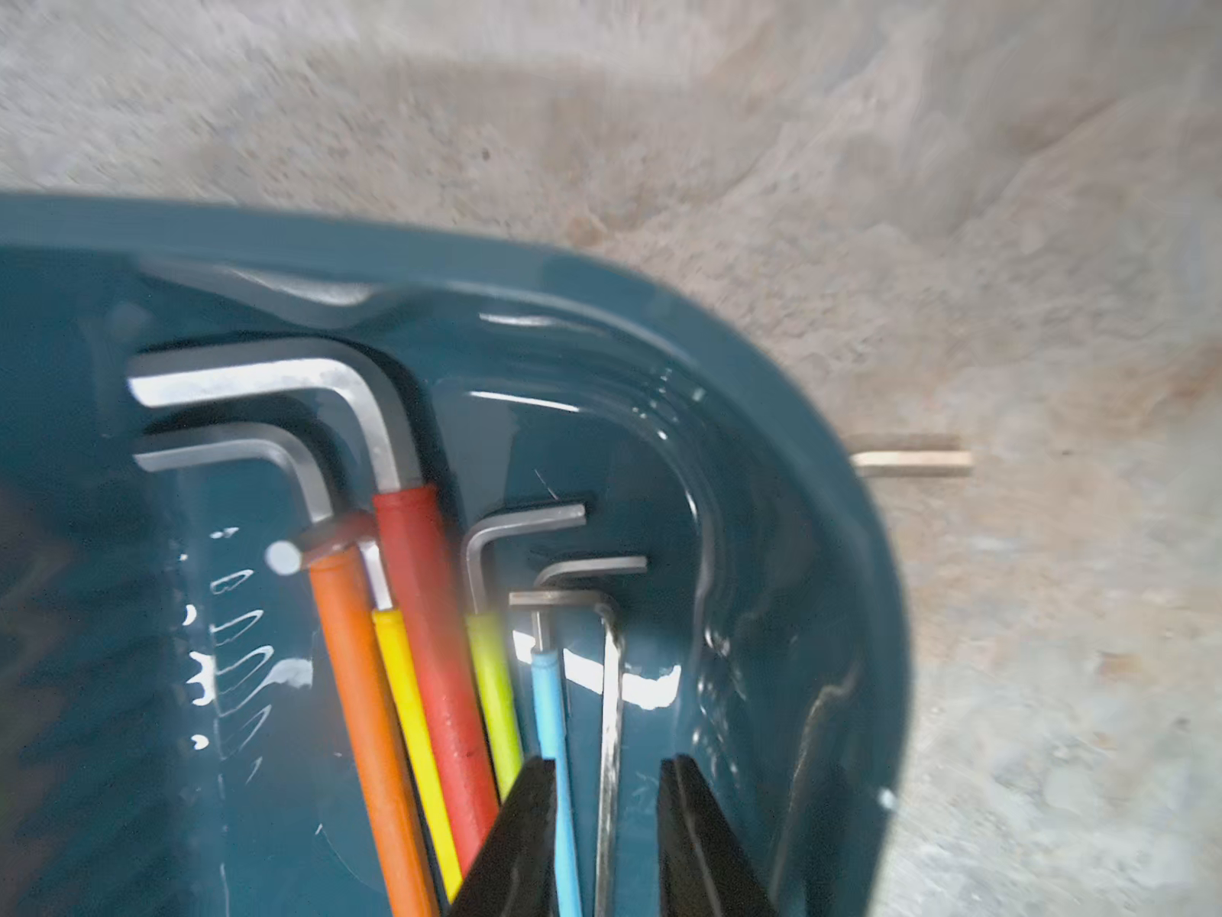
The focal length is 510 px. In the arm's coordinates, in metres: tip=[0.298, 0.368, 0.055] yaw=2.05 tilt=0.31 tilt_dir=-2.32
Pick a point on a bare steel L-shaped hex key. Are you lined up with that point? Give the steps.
Bare steel L-shaped hex key: pixel (218, 444)
Spot straight below the gripper: (630, 654)
Error right in the image ≈ -0.088 m
Error up in the image ≈ 0.054 m
Image right, in the arm's axes = (cos(yaw), sin(yaw)) = (cos(2.05), sin(2.05)) = (-0.461, 0.887)
Image up, in the arm's axes = (-sin(yaw), cos(yaw)) = (-0.887, -0.461)
Move = error right · image right + error up · image up = -0.088 · (-0.461, 0.887) + 0.054 · (-0.887, -0.461) = (-0.007, -0.103) m
Goal = tip + move = (0.298, 0.368) + (-0.007, -0.103) = (0.291, 0.265) m
Distance to move = √((-0.007)² + (-0.103)²) = 0.103 m
Lined up (within 0.02 m)? 0.103 ≥ 0.02, so no
